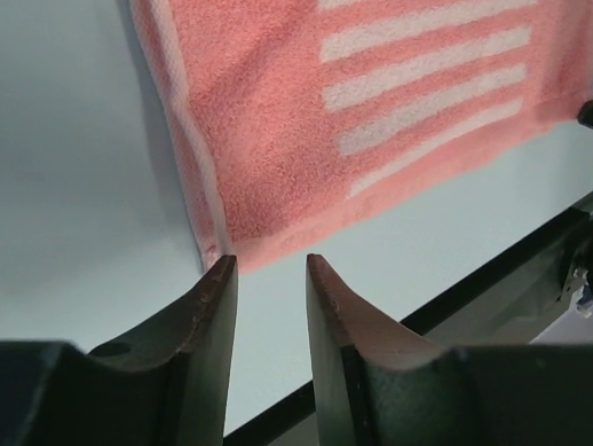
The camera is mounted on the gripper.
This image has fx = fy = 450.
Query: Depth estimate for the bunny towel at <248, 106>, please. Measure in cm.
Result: 15.0 centimetres
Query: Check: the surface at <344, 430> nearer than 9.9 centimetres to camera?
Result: Yes
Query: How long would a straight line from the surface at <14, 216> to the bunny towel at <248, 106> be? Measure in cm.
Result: 8.0 centimetres
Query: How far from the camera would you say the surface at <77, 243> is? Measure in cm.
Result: 14.5 centimetres
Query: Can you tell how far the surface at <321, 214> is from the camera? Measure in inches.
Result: 7.7 inches
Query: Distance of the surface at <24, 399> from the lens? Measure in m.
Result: 0.032 metres
